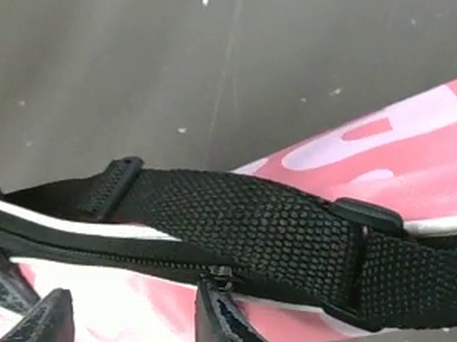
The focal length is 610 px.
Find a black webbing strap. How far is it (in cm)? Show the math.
Pixel: (342, 257)
Edges: (254, 293), (276, 183)
Apparent size = √((276 − 254)² + (293 − 183)²) = 112 px
Real size ≈ 2.9 cm
Distance = focal length × real size ÷ apparent size = 610 × 2.9 ÷ 112 = 15.8 cm
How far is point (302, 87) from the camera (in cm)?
36.0
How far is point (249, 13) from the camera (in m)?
0.385
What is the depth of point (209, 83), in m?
0.391
